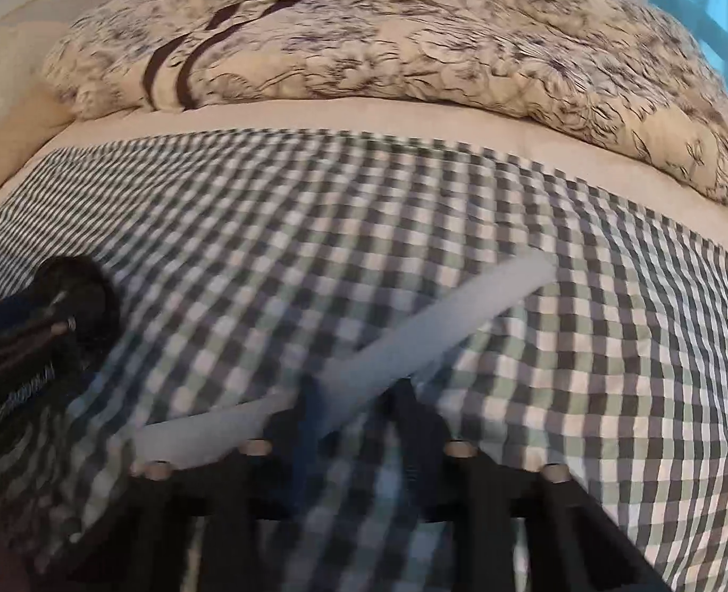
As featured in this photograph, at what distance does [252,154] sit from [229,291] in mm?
135

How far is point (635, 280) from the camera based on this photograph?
0.14 m

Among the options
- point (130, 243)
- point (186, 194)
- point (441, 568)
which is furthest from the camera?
point (186, 194)

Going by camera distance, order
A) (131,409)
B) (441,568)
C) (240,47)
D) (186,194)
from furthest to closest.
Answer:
(240,47) > (186,194) > (131,409) > (441,568)

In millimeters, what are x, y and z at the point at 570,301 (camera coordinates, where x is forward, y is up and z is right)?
(143, -2, 104)

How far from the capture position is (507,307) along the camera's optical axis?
0.14 m

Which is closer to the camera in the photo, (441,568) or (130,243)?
(441,568)

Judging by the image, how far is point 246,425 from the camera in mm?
111

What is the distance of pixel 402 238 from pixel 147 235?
0.554 feet

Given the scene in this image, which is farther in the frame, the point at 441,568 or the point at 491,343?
the point at 491,343

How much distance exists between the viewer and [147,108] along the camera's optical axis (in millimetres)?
383

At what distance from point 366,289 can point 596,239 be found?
14.6 centimetres

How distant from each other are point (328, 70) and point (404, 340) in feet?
1.00

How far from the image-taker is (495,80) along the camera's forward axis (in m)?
0.25

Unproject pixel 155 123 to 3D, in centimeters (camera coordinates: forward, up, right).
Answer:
(34.0, 24.1, -28.6)

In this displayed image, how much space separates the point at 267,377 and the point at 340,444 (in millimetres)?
41

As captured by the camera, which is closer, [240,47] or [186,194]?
[186,194]

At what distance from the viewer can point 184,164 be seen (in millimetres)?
237

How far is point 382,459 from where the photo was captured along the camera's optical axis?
107mm

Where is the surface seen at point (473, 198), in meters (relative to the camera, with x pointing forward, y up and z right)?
(0.190, 0.061, 0.068)

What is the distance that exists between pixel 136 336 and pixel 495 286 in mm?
181

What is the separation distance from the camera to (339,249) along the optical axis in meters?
0.17

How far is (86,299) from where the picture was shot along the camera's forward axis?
4.76 inches
